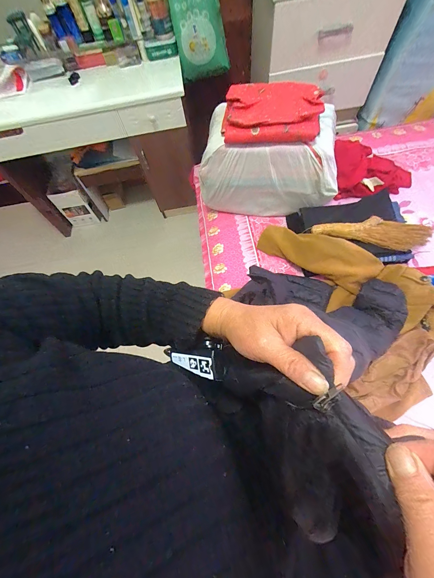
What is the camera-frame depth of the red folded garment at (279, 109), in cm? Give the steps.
Opposite edges: (224, 111), (324, 110)
Actual size across the line of sight: about 31.4 cm
Apparent size = sqrt((324 - 224)^2 + (111 - 110)^2) = 100 px
Focal length: about 250 px
Distance = focal length * actual size / apparent size = 250 * 31.4 / 100 = 78.5 cm
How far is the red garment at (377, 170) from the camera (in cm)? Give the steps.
Opposite edges: (337, 174), (411, 174)
Actual size across the line of sight: about 28.2 cm
Apparent size = 411 - 337 = 74 px
Distance = focal length * actual size / apparent size = 250 * 28.2 / 74 = 95.3 cm
